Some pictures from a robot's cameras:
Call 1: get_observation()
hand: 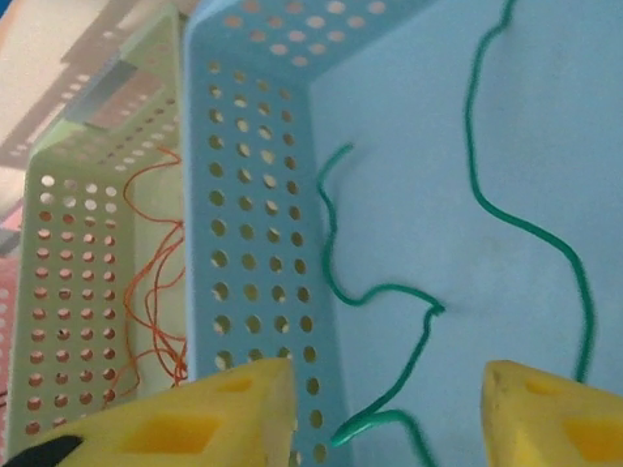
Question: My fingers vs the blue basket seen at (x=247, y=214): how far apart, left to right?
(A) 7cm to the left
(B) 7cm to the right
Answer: A

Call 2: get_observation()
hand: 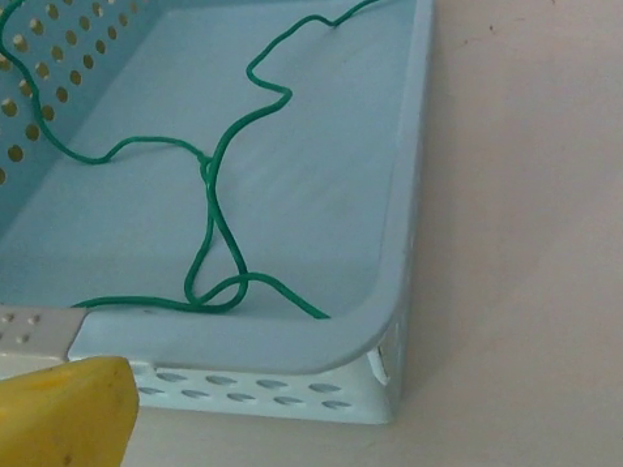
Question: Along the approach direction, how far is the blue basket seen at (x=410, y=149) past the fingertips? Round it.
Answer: 5cm

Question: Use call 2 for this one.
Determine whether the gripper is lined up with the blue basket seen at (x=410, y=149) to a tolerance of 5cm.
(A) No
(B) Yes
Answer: B

